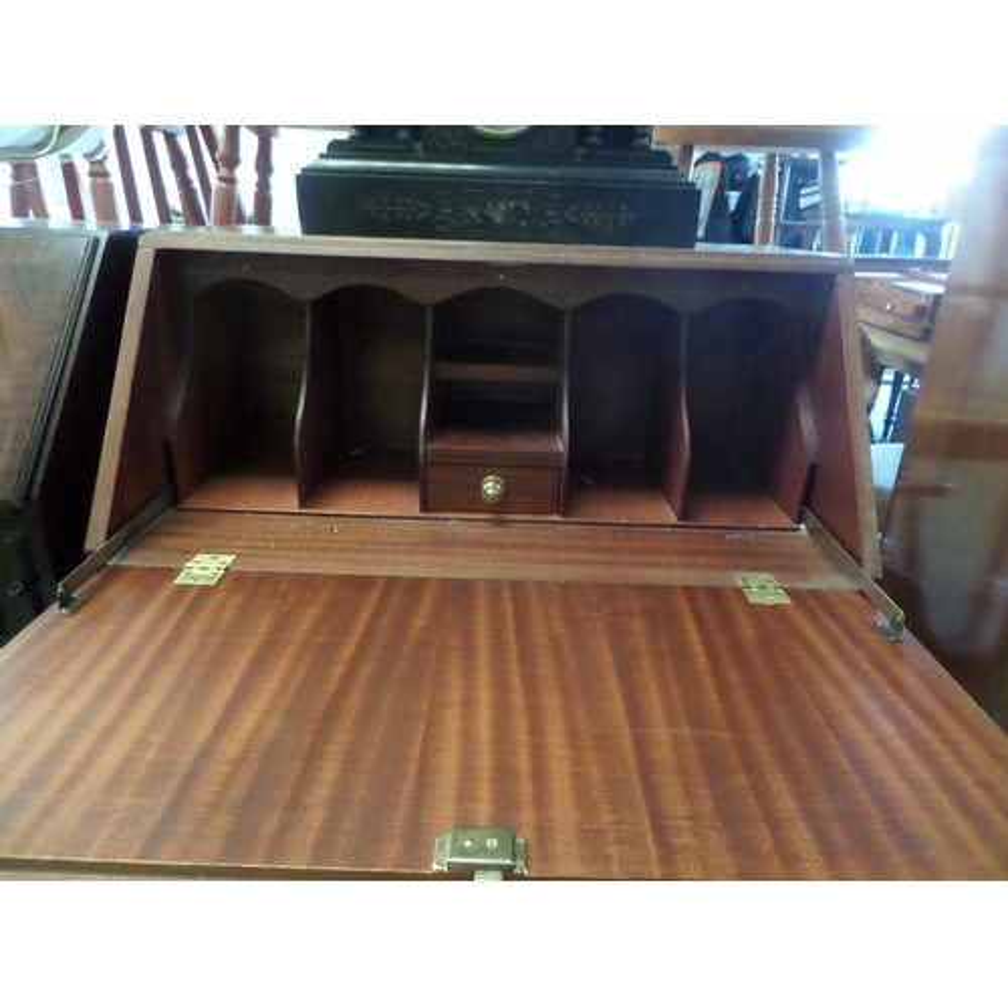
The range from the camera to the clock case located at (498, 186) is 94.5 cm.
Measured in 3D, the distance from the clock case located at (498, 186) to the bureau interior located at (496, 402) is 26.2 cm.
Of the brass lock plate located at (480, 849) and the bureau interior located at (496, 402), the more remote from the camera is the bureau interior.
